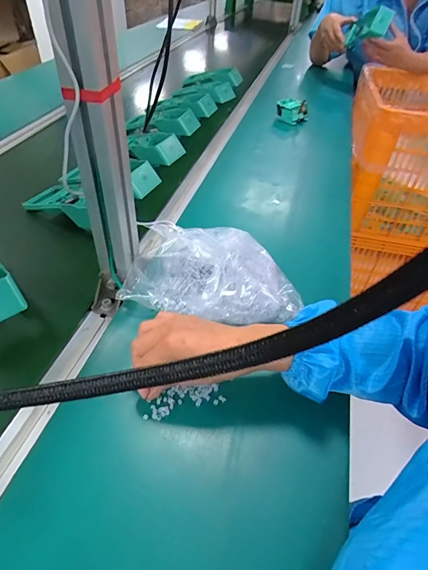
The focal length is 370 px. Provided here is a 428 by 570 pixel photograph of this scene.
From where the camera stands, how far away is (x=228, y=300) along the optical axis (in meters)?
0.469

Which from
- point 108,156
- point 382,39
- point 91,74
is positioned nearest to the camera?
point 91,74

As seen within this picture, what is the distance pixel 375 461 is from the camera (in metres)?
0.840

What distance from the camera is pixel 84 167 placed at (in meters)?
0.382

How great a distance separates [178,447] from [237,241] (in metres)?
0.286

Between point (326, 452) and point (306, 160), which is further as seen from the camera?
point (306, 160)

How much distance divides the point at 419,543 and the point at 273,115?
1.032 m

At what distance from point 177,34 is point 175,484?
89.41 inches

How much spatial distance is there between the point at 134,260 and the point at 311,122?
0.768 metres

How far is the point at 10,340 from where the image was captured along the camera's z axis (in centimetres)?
45.7

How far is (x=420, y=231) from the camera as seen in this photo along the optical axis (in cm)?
117.9

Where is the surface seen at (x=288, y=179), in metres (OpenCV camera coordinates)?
(0.160, -0.228, 0.789)

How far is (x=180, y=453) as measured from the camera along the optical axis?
361mm

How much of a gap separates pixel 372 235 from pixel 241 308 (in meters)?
0.943

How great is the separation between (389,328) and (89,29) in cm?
39.0

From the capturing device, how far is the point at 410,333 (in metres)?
0.363

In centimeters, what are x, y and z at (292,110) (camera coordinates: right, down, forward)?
(21.6, -47.9, 100.1)

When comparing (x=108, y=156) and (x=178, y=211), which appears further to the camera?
(x=178, y=211)

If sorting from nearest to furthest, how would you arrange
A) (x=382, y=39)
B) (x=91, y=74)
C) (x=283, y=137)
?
(x=91, y=74)
(x=283, y=137)
(x=382, y=39)

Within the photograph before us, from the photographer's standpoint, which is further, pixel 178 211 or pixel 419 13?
pixel 419 13

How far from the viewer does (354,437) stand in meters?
0.860

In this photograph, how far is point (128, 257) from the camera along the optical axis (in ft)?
1.550

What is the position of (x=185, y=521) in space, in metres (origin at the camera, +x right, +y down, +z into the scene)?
(-0.025, 0.209, 0.326)
